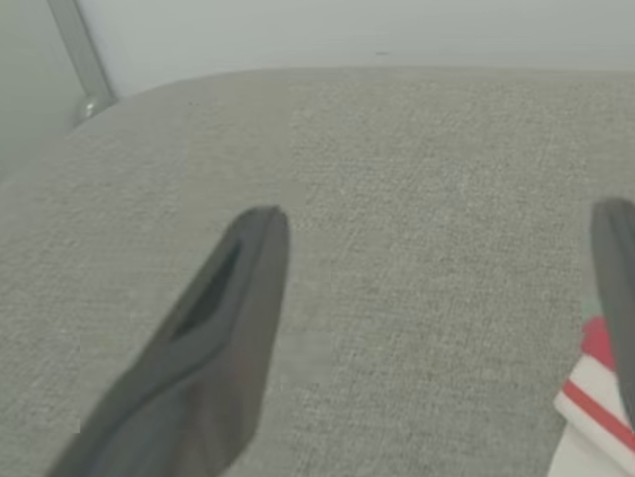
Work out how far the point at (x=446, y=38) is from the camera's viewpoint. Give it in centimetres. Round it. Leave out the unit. 60
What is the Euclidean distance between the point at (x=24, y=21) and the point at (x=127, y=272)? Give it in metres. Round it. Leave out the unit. 0.45
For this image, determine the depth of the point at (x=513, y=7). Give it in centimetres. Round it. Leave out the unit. 56
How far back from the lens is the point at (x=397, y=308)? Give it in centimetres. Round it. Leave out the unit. 26
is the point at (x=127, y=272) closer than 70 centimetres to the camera yep
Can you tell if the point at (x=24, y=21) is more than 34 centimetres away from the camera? yep
